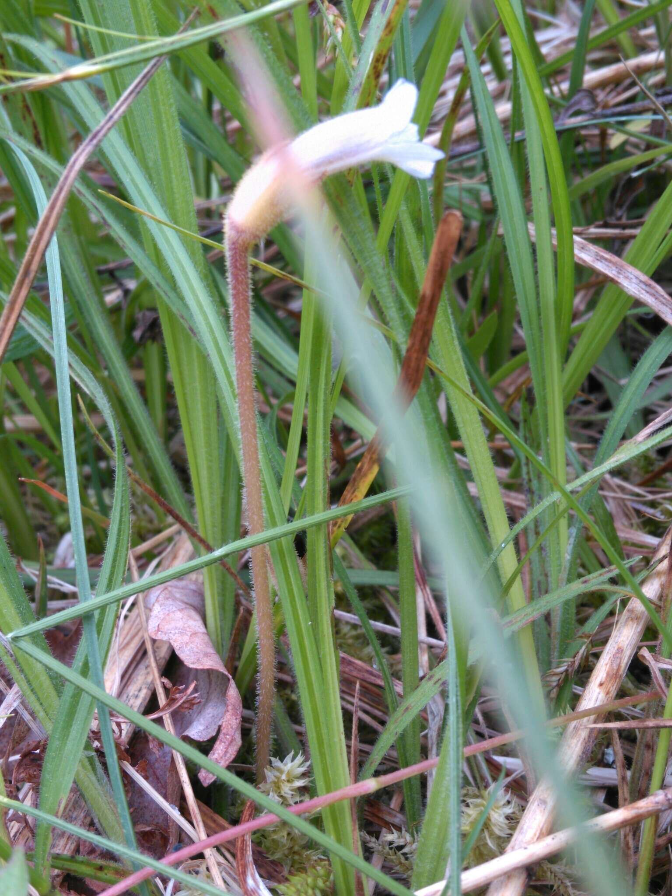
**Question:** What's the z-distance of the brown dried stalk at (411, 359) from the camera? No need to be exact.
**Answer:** 10 centimeters

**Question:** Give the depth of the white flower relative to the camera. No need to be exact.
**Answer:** 10 centimeters

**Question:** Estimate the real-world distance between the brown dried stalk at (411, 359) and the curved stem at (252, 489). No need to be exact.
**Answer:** 3 centimeters

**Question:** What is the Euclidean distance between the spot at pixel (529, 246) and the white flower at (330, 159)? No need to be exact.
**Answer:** 5 centimeters

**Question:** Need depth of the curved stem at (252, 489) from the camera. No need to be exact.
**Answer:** 12 centimeters

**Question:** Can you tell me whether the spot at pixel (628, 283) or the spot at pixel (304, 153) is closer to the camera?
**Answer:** the spot at pixel (304, 153)

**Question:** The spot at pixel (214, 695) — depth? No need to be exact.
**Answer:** 14 centimeters

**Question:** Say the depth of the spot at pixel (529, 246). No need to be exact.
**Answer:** 14 centimeters

